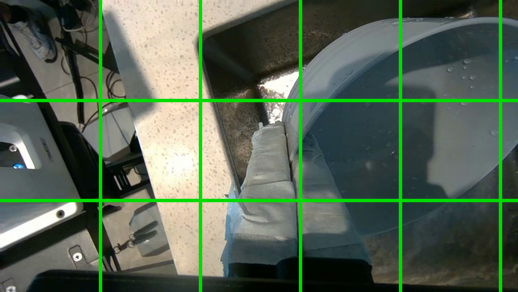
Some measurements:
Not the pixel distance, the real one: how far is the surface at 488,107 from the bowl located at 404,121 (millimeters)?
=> 41
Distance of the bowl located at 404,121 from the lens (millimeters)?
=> 163
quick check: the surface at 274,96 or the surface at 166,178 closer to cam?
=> surface at 166,178
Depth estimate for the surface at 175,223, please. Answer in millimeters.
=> 306
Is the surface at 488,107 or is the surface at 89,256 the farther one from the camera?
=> surface at 89,256
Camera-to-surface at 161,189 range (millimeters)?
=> 305
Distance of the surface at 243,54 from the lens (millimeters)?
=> 360
